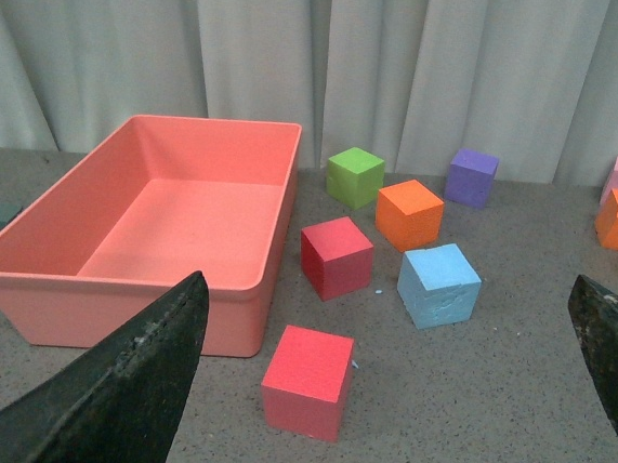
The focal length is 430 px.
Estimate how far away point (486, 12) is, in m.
0.59
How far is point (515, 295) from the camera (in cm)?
50.2
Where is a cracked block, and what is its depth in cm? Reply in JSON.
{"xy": [438, 285], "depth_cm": 42.2}
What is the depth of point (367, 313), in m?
0.47
